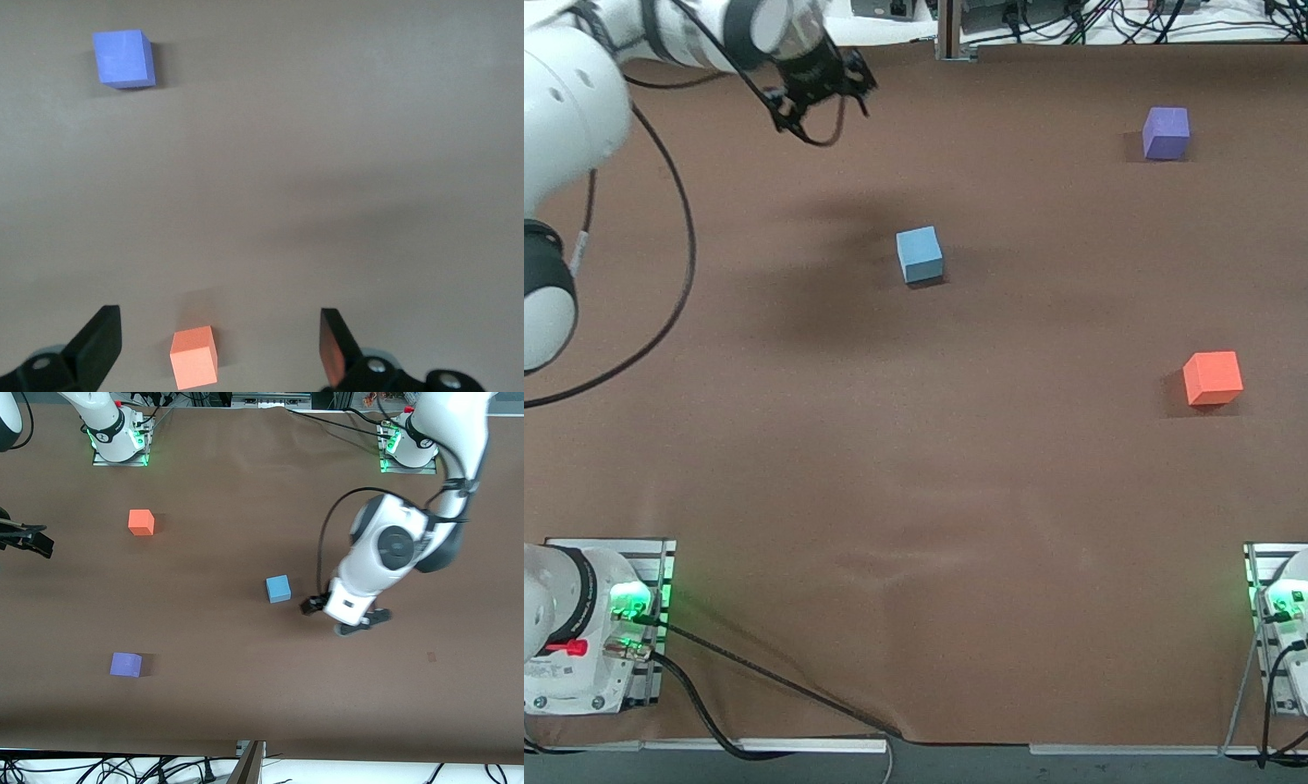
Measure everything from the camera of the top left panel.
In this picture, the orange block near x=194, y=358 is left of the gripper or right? left
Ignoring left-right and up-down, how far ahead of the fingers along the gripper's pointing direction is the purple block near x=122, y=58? about 284 mm
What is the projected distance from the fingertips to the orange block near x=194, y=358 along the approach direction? about 321 mm
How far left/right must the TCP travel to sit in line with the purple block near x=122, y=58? 140 mm left
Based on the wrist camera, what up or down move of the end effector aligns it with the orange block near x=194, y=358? 231 mm down
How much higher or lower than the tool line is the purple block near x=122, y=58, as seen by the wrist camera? 194 mm up
